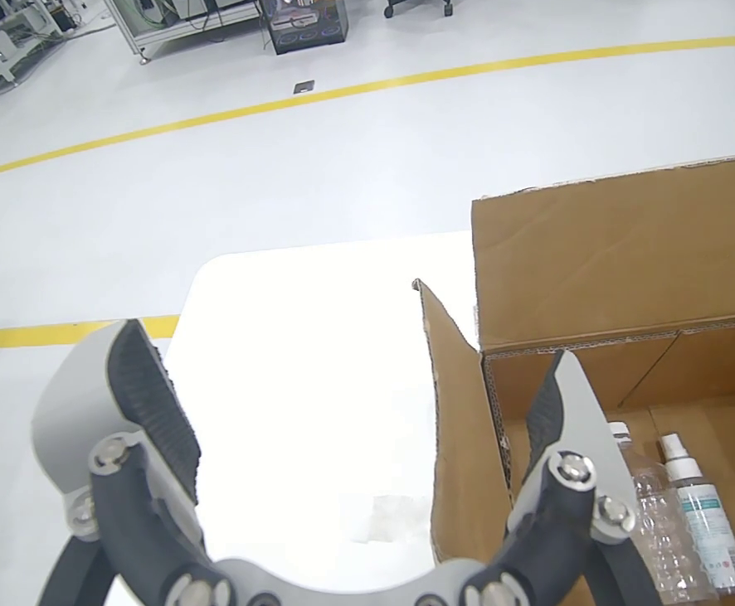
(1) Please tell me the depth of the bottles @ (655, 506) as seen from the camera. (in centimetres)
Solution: 33.3 cm.
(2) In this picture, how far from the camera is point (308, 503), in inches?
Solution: 16.4 in.
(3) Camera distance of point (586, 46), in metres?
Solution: 2.081 m.
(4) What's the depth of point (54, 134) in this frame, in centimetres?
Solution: 260.6 cm.
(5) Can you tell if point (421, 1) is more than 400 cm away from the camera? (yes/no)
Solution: No.
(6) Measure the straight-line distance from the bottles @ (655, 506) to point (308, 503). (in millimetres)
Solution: 333 mm.
